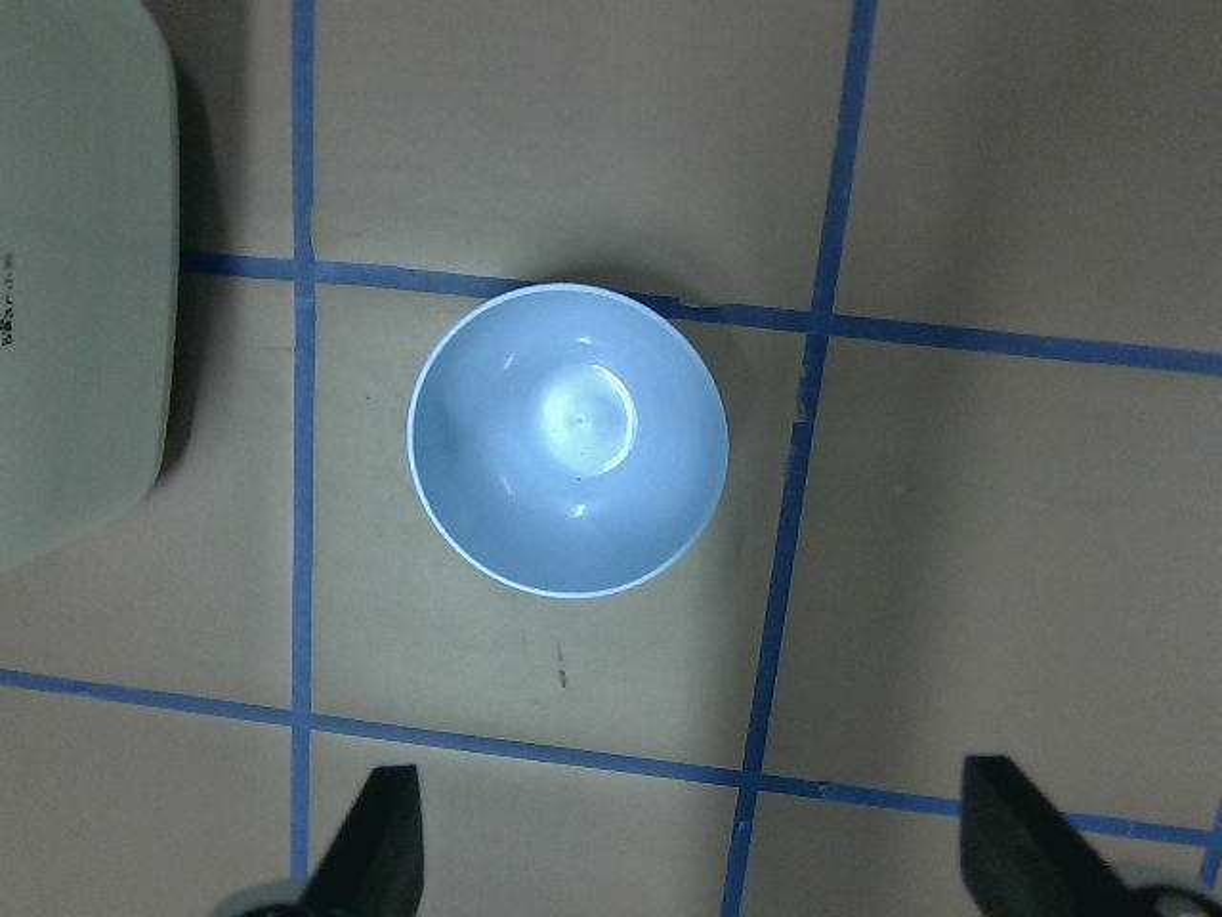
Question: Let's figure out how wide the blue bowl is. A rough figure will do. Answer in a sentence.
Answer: I'd say 13 cm.

